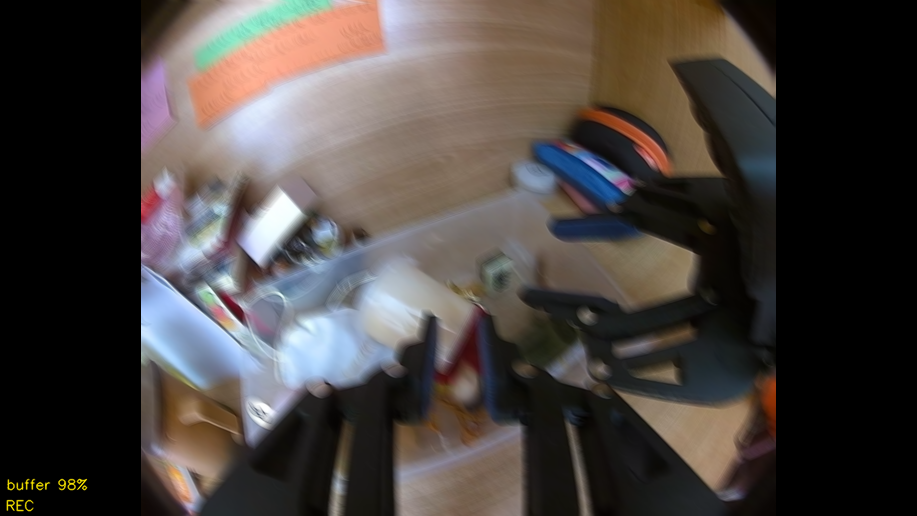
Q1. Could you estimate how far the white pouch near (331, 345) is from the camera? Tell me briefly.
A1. Maybe 14.9 centimeters.

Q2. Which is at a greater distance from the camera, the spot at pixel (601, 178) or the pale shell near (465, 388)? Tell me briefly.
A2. The spot at pixel (601, 178) is further.

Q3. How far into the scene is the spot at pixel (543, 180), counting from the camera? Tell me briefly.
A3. Roughly 31.8 centimeters from the viewpoint.

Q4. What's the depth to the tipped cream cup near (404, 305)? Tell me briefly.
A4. Somewhere near 14.4 centimeters.

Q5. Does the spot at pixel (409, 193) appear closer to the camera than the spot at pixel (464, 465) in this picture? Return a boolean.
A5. False

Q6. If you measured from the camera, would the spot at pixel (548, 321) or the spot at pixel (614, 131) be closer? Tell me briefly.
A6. The spot at pixel (548, 321), it seems.

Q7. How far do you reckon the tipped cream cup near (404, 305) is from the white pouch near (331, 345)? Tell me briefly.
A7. Just about 6.5 centimeters.

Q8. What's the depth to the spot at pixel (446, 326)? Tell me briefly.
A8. It's about 14.3 centimeters away.

